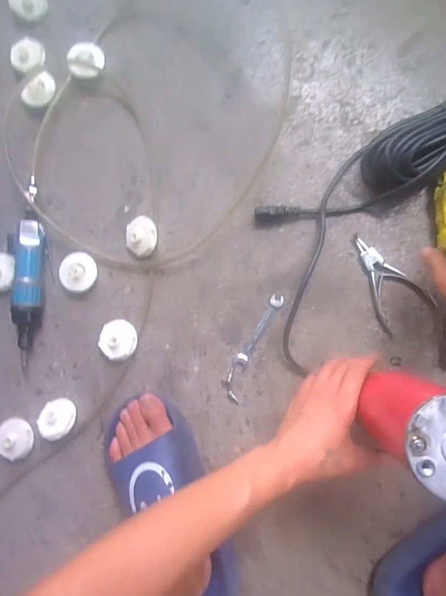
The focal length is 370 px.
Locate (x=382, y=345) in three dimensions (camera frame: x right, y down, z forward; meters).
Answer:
(0.216, 0.065, 0.505)

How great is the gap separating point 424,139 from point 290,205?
0.597 ft

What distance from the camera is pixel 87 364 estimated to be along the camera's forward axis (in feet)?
1.77

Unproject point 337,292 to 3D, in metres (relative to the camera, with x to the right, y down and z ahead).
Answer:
(0.161, -0.007, 0.521)

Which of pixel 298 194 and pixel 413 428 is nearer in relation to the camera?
pixel 413 428

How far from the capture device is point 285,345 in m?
0.50

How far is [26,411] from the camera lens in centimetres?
54.3

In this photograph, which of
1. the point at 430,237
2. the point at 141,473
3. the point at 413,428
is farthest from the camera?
the point at 430,237

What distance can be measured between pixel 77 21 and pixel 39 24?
0.06 meters

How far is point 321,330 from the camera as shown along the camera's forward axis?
520mm

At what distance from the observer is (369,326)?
1.674ft

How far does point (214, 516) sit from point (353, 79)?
59.3cm

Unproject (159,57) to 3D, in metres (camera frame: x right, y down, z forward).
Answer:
(-0.101, -0.381, 0.590)

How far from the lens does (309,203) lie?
535mm

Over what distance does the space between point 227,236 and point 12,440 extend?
0.41m

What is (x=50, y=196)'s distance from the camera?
582 millimetres

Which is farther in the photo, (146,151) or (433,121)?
(146,151)

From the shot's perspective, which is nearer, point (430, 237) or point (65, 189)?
point (430, 237)

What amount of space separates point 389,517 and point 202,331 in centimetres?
34.3

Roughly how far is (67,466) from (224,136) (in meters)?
0.53

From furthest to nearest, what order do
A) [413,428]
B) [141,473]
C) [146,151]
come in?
[146,151] → [141,473] → [413,428]

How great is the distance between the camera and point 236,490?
336 millimetres

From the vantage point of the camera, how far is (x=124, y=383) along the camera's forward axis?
0.53m
